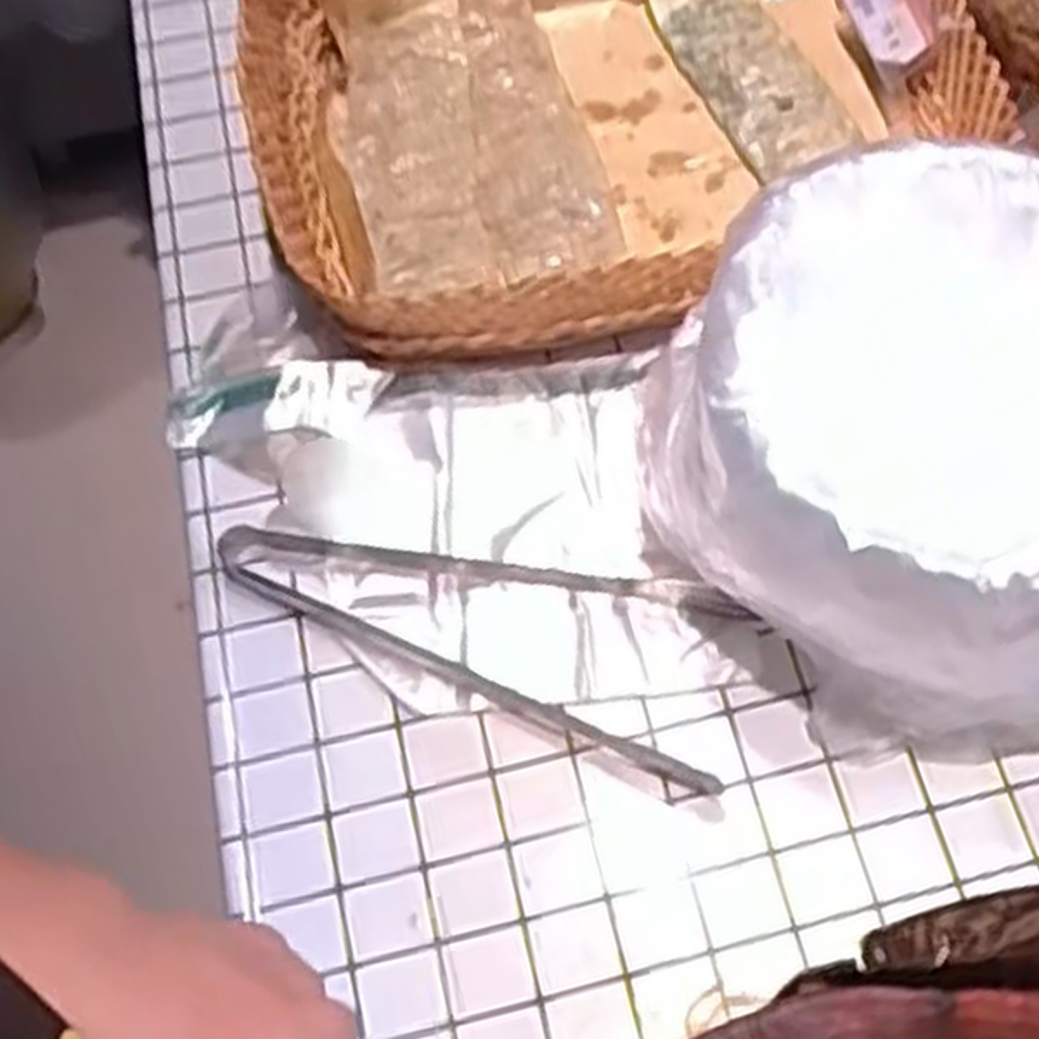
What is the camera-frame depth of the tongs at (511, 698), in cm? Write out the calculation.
Edge pixels: (216, 552), (721, 783)
Actual span across the view ≈ 27.6 cm
Span in pixels = sqrt((721 - 216)^2 + (783 - 552)^2) = 555 px
Focal length ≈ 1370 px
Depth = focal length * actual span / span in pixels = 1370 * 27.6 / 555 = 68.1 cm
